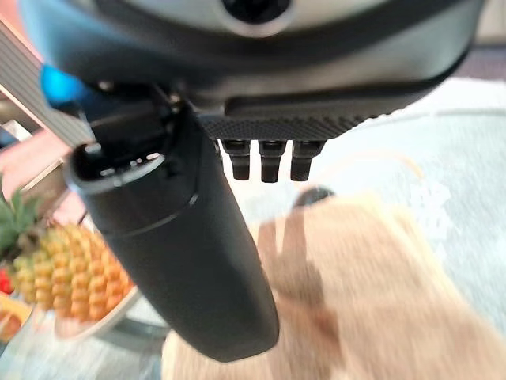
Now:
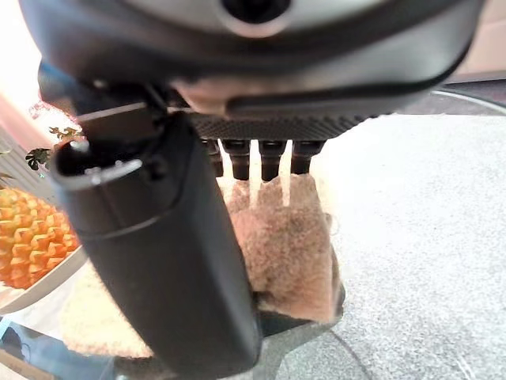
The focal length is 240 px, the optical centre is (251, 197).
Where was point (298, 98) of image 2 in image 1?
on the gripper
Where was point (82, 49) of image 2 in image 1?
on the gripper
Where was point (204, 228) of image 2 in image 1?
on the gripper
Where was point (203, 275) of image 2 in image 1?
on the gripper
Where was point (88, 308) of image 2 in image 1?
out of view
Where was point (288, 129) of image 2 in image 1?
on the gripper
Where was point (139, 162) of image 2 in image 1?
moved
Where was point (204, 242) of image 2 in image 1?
on the gripper
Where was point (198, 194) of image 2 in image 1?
on the gripper
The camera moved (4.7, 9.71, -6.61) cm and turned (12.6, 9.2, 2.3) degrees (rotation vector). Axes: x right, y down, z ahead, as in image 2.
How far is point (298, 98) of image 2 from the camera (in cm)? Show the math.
Same point in image 1: it moves with the camera, so can't triangulate
Depth by eye ~ 5.6 cm
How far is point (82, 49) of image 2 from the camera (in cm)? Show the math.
Same point in image 1: it moves with the camera, so can't triangulate
Depth by eye ~ 4.4 cm
